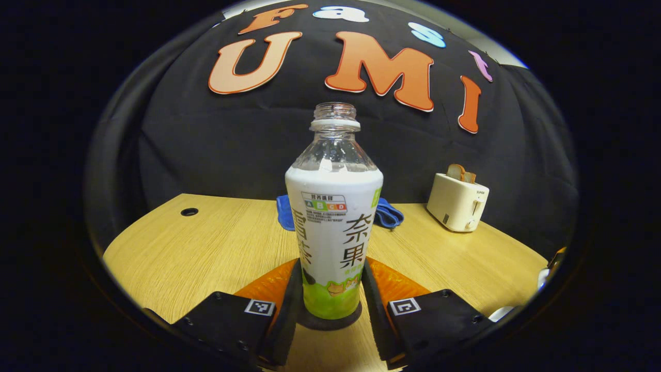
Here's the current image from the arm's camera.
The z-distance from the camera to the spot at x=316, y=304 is 11 centimeters.
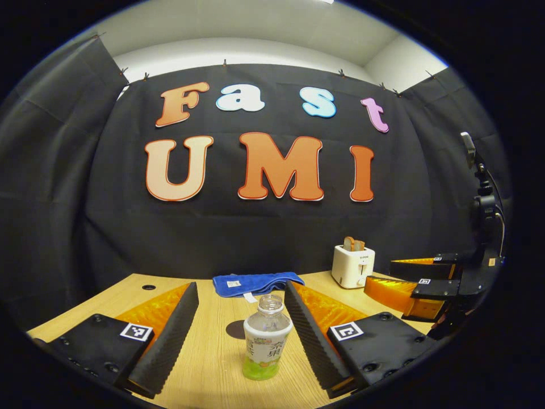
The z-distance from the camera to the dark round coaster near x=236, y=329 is 33 centimeters.
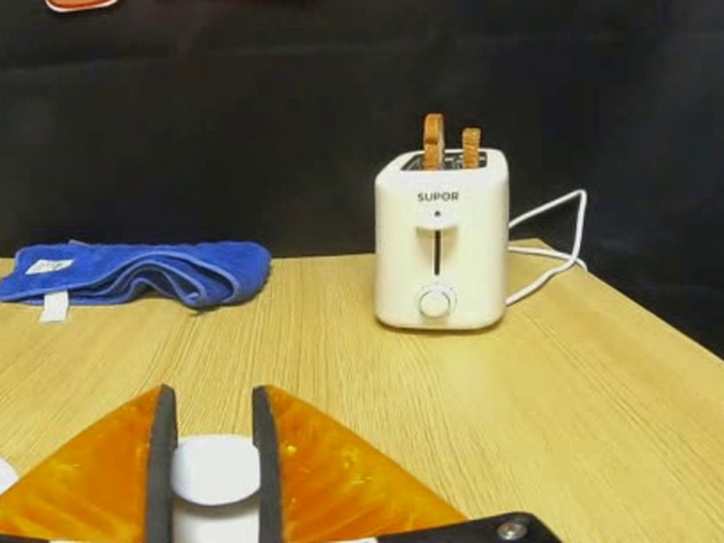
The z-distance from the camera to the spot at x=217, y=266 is 61 centimeters.
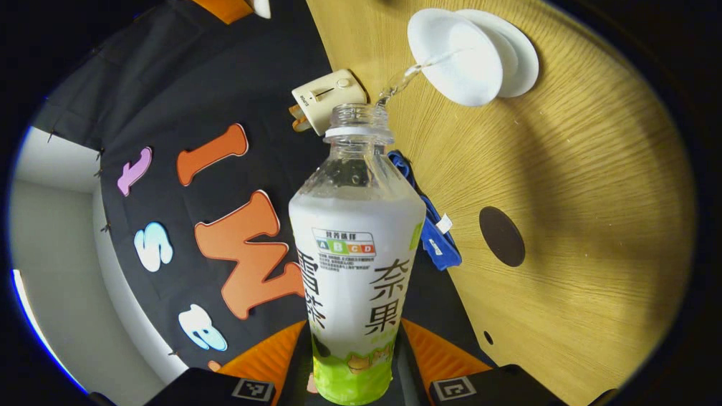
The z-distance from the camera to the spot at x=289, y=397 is 5 centimeters.
